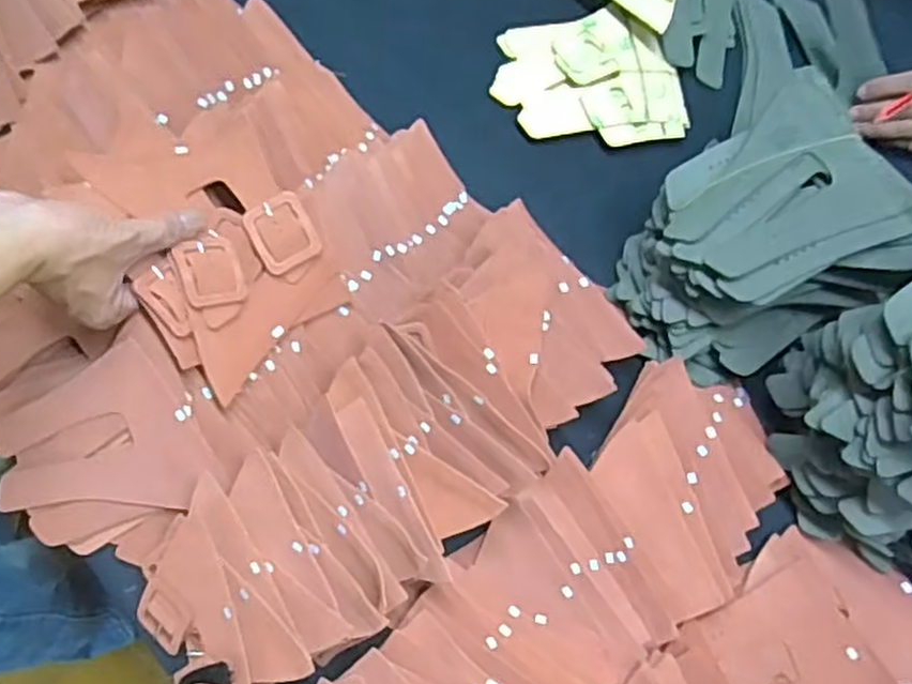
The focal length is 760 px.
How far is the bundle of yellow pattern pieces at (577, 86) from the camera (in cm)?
73.1
